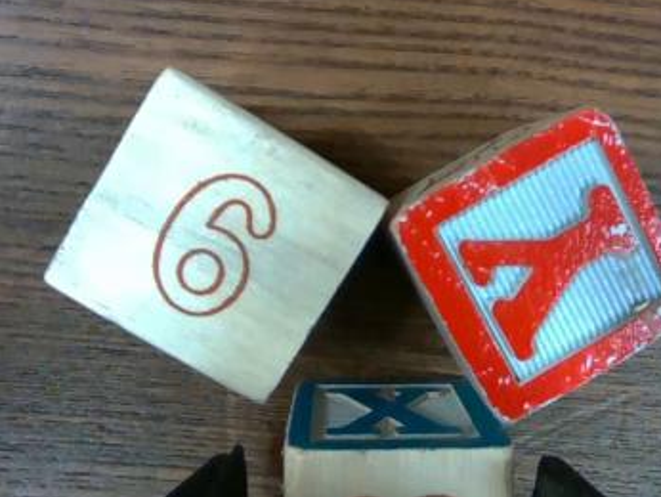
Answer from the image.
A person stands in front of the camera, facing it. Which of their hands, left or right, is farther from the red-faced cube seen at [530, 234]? right
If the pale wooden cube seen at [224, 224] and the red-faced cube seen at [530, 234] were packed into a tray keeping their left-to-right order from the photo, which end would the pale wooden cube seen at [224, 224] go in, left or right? left
